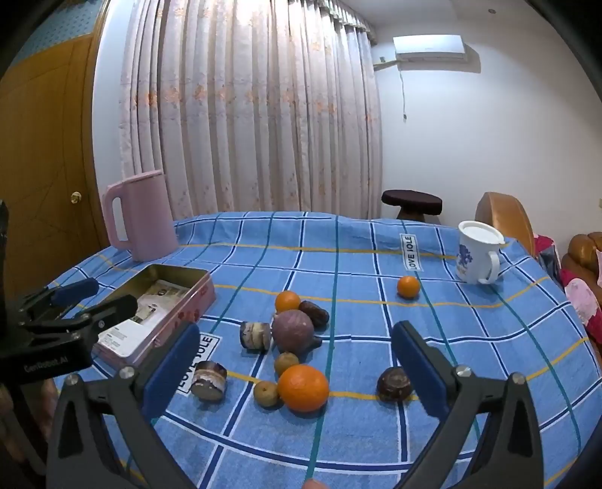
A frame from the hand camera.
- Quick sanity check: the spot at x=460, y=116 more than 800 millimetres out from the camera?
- yes
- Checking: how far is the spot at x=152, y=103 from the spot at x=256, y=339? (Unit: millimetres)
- roughly 1194 millimetres
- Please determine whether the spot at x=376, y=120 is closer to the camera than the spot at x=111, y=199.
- no
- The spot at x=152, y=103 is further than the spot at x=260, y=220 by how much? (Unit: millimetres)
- roughly 233 millimetres
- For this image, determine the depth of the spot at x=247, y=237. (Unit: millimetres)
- roughly 538 millimetres
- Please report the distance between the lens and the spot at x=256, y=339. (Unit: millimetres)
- roughly 242 millimetres
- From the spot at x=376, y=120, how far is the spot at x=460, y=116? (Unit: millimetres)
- roughly 976 millimetres
